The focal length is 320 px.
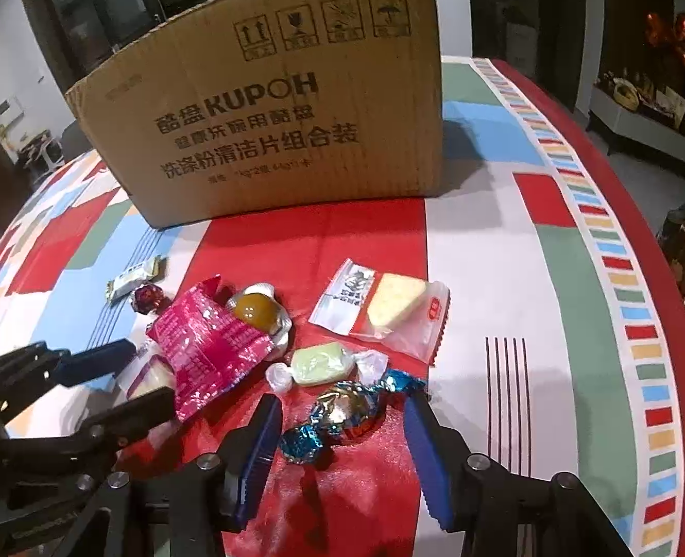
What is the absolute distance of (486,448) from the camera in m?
0.105

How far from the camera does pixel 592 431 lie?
0.315ft

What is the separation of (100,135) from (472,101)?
360mm

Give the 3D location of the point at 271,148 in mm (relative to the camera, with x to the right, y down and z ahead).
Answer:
(-42, -79, 175)

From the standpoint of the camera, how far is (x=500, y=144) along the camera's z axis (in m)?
0.237

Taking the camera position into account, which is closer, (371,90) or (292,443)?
(292,443)

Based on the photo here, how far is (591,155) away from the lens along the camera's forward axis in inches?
8.34

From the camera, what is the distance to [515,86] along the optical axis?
1.098 ft

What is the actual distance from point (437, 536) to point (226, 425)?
0.345 ft

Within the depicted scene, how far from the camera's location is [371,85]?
14.0 centimetres

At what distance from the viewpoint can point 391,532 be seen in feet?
0.300

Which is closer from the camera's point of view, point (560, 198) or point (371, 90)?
point (371, 90)

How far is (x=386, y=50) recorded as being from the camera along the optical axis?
0.123 m

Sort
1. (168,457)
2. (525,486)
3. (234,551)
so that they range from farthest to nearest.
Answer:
(168,457) → (234,551) → (525,486)

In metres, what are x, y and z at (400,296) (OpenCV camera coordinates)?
(0.027, 0.008, 0.147)

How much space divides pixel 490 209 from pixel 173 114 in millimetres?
204

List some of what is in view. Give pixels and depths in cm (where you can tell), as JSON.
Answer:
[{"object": "clear cracker packet", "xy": [383, 302]}, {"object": "brown cardboard box", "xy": [286, 131], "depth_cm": 16.5}, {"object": "green wrapped candy", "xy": [322, 365], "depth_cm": 13.1}, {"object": "blue-and-gold foil candy", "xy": [343, 414], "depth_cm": 11.2}, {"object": "amber jelly cup", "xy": [255, 311], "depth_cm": 15.1}]
